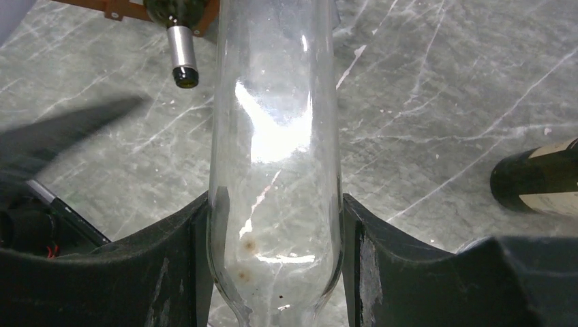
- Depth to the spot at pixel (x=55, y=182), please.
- I'd estimate 43.6 cm.
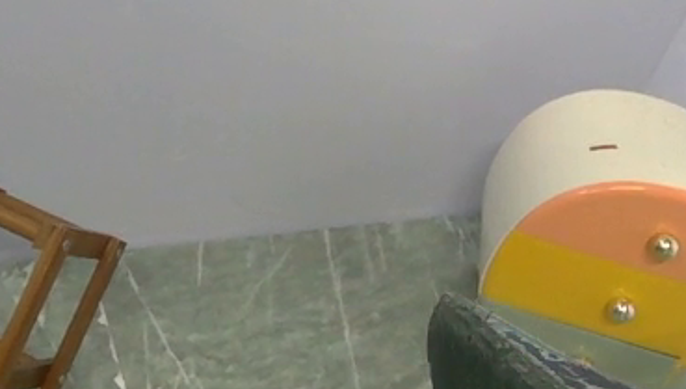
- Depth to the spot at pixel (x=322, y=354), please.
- I'd estimate 78.5 cm.
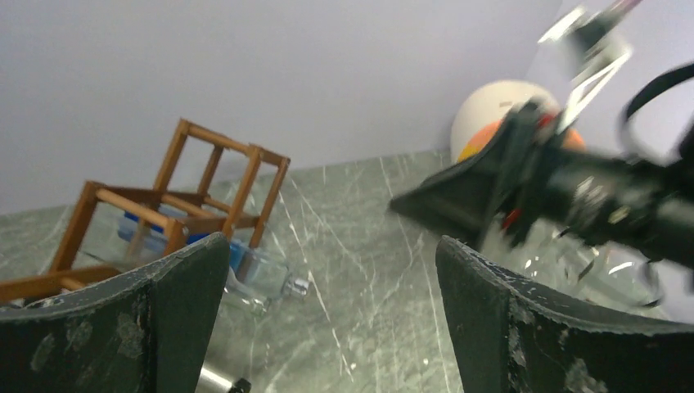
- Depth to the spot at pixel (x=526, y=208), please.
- I'd estimate 22.6 cm.
